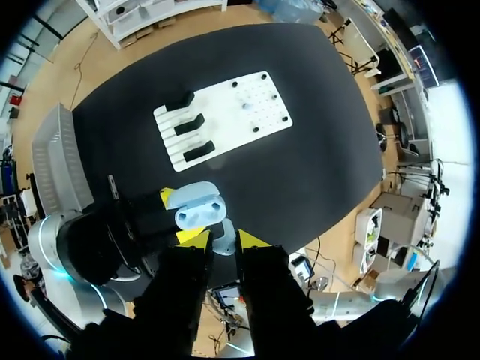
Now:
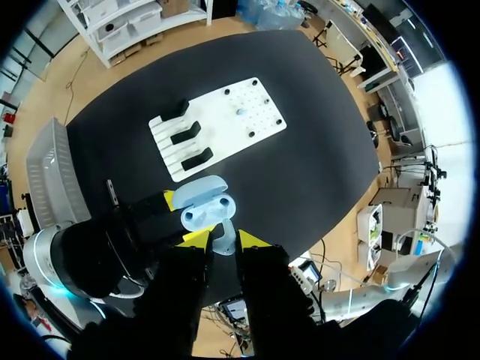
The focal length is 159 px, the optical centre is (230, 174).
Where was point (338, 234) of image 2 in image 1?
[335, 232]
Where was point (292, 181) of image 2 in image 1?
[293, 179]
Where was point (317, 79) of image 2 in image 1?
[329, 77]
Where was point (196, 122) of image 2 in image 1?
[200, 115]
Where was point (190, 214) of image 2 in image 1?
[184, 215]
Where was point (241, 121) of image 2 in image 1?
[246, 116]
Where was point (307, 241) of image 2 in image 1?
[304, 239]
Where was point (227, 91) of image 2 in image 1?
[235, 83]
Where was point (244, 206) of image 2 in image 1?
[242, 202]
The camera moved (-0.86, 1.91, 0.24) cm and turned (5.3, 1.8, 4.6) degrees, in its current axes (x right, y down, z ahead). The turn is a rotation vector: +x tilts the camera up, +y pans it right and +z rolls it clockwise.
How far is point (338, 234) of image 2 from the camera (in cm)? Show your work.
In image 1: (335, 232)
Lens distortion: too large to triangulate
Depth by eye ~ 116.1 cm
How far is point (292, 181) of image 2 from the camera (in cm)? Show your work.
In image 1: (293, 179)
Lens distortion: small
Corrected for the turn = (293, 179) rotated by (-5.3, -1.8, -4.6) degrees = (288, 189)
Disparity in y = 189 - 181 = 8 px, too small to triangulate
Depth by eye ~ 36.9 cm
